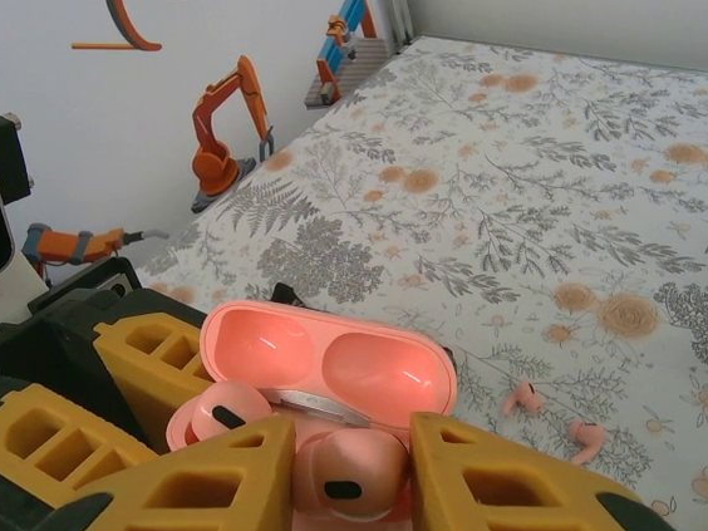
[request] Does pixel (x=216, y=234) lie farther from the camera than pixel (x=183, y=333)? Return JSON.
[reply] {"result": true}
[request] Which is the closer of the two, pixel (x=43, y=477) or pixel (x=92, y=286)? Return JSON.
[reply] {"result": "pixel (x=43, y=477)"}
[request] Distance, pixel (x=645, y=0) to pixel (x=92, y=286), in metres? Return JSON.
[reply] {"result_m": 0.689}
[request] What's the depth of pixel (x=645, y=0) in this frame, in metres? Return JSON.
[reply] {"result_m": 0.587}
[request] Guess how far pixel (x=338, y=482) is from the lens. Measure in metres. Return JSON.
[reply] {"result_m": 0.085}
[request] In three-dimensional space, how far apart are pixel (x=338, y=482) and pixel (x=542, y=254), in metres? Return JSON.
[reply] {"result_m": 0.407}
